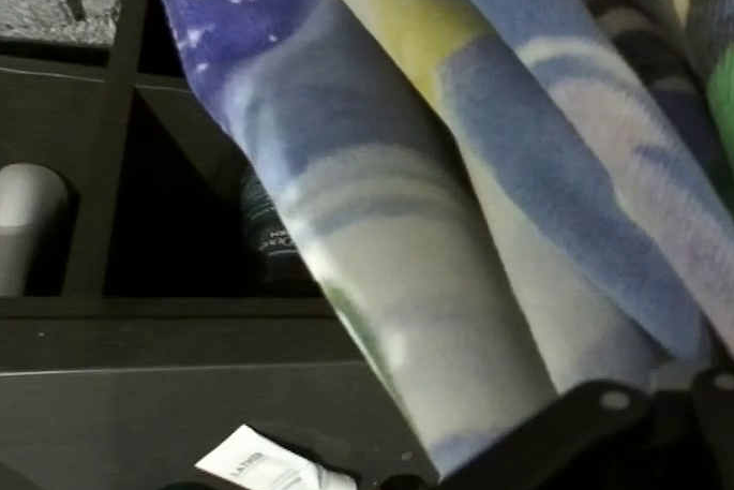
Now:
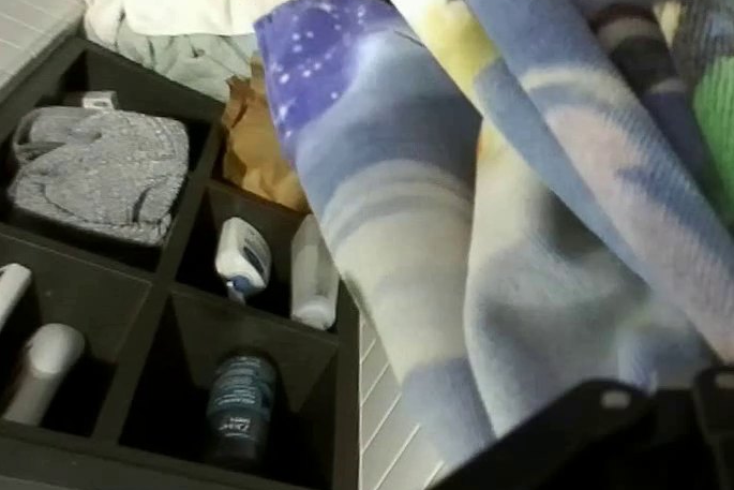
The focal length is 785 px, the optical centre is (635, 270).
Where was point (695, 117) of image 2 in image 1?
moved
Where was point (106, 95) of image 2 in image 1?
out of view
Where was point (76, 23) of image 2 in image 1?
out of view
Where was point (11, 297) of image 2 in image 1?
out of view
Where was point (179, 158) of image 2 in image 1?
out of view
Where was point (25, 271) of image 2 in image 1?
out of view
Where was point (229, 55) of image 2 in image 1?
out of view
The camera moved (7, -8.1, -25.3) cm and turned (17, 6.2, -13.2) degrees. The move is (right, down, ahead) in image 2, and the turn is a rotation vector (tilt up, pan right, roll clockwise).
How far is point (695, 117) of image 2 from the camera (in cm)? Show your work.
In image 1: it moved, so can't triangulate
Depth ~ 15.2 cm
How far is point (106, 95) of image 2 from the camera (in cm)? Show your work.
In image 1: out of view, so can't triangulate
Depth ~ 111.7 cm
